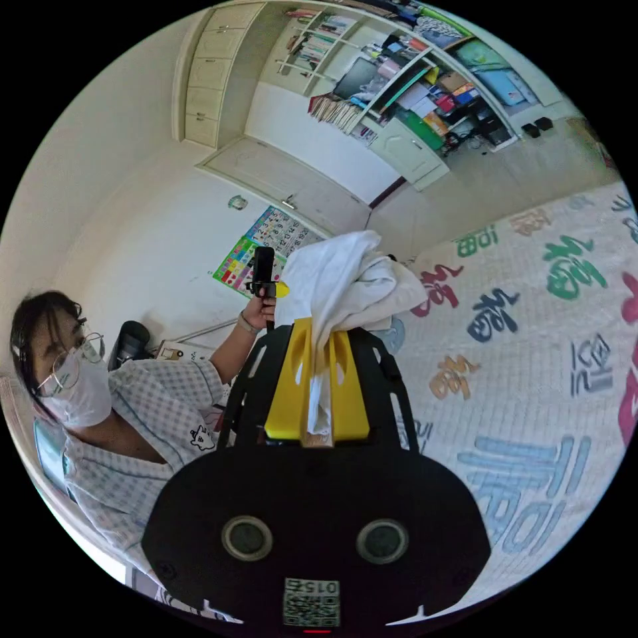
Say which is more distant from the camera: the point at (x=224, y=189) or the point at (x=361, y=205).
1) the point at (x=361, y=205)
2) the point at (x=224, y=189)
1)
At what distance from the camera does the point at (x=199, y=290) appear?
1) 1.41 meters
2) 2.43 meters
1)
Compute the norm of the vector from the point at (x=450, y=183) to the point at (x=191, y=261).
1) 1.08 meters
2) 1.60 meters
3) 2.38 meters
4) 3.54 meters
3)
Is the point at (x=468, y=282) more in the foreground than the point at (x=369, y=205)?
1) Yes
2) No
1)
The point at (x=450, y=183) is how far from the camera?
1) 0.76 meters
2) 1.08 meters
2)
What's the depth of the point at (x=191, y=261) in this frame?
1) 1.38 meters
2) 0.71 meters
1)
